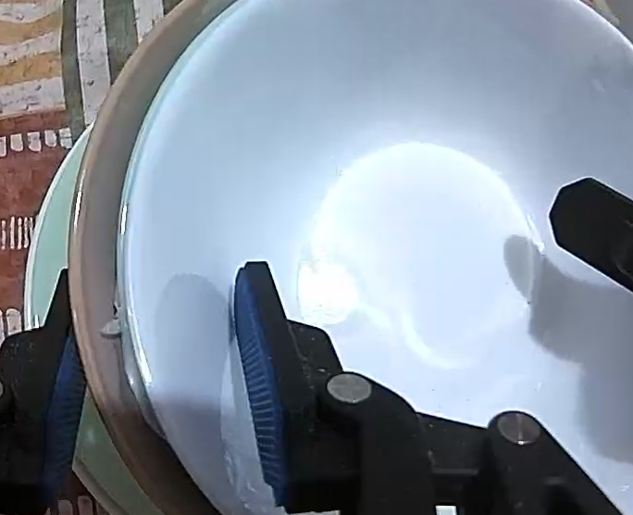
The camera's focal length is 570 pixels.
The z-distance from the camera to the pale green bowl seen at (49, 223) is 5.9 inches.
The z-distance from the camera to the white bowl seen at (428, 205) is 6.3 inches.
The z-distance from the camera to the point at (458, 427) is 3.3 inches.
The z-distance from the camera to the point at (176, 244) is 4.2 inches.
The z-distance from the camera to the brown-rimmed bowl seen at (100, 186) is 4.0 inches.
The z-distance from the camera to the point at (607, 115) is 5.7 inches.
